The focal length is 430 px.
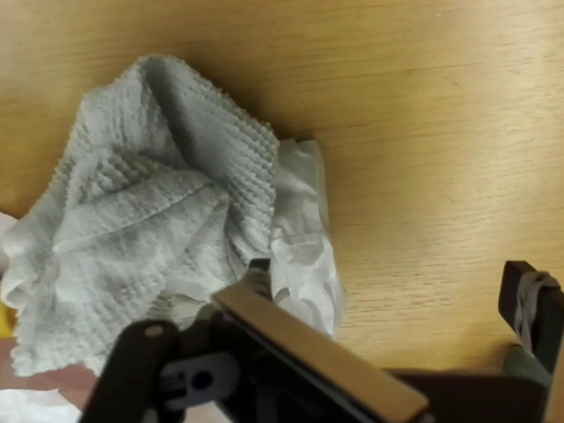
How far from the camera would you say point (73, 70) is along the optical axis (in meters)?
0.245

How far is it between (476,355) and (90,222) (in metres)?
0.254

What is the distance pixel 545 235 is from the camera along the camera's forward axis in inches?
9.64

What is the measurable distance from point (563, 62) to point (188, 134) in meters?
0.189

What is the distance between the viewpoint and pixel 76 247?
0.195 metres

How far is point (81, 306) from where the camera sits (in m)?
0.201

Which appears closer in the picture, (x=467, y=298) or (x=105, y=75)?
(x=105, y=75)

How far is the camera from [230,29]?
0.224 meters

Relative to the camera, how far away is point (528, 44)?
0.206 metres

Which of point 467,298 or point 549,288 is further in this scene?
point 467,298

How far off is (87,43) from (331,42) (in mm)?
130

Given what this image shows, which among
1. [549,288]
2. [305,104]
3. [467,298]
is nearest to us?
[549,288]

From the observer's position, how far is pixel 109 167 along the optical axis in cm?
19.6

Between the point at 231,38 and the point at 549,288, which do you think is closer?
the point at 549,288

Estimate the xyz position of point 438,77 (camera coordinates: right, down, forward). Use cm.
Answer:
(8.1, -6.9, 21.9)

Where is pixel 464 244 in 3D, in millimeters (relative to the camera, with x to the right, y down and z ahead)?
(111, 20, 255)

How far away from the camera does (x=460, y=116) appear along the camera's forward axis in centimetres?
22.5

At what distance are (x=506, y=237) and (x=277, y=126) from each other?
0.491 ft

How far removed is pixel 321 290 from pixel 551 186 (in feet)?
0.465

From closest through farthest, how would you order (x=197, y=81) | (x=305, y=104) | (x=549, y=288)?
1. (x=549, y=288)
2. (x=197, y=81)
3. (x=305, y=104)

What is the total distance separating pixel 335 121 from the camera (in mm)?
235

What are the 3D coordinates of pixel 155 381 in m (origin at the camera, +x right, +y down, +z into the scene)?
(-0.025, 0.034, 0.088)

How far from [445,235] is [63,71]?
0.778 feet
